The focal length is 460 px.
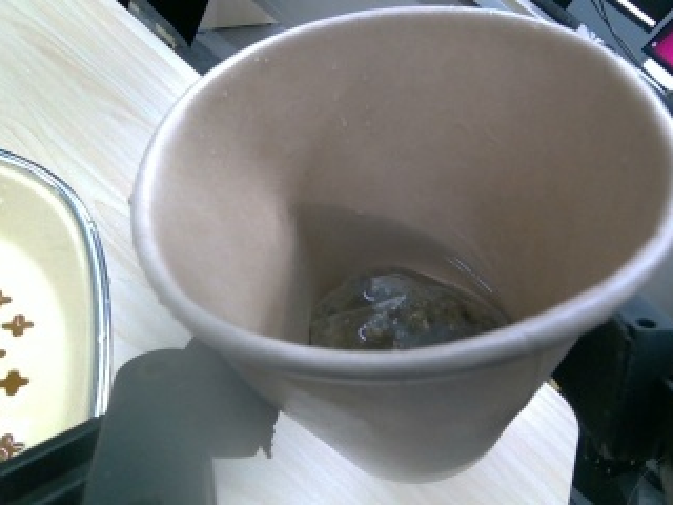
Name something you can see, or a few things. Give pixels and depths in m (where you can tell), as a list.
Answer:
- little liquid (402,314)
- cup (423,211): 0.122 m

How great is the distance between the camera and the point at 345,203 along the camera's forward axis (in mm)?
118

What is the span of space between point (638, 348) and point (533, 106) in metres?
0.046

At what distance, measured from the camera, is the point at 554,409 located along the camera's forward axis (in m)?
0.385

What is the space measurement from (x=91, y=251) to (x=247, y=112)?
8.8 centimetres

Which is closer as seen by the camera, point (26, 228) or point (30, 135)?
point (26, 228)

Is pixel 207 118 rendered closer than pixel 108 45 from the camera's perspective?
Yes

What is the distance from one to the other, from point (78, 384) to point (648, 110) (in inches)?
5.74

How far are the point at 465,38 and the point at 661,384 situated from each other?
0.224ft

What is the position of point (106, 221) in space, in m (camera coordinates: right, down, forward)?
(-0.150, -0.020, 0.312)

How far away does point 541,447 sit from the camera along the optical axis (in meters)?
0.351

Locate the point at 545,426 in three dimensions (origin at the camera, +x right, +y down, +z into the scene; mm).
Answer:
(175, 145, 368)

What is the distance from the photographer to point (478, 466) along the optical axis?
312 mm

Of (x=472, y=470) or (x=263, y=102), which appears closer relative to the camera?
(x=263, y=102)

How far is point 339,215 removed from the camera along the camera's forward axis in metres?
0.121

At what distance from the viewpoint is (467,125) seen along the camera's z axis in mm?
93

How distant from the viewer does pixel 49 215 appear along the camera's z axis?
0.503 ft

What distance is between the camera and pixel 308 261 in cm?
12.4
